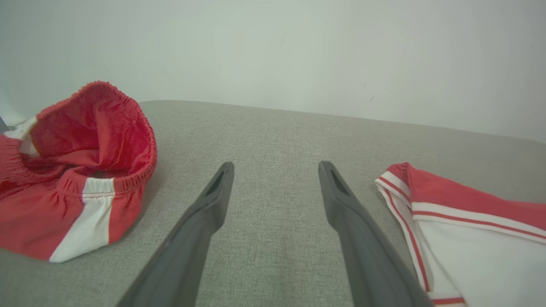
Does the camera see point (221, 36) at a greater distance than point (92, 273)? Yes.
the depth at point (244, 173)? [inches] 9.8 in.
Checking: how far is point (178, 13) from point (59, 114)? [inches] 17.6 in.
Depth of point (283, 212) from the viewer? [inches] 8.3 in.
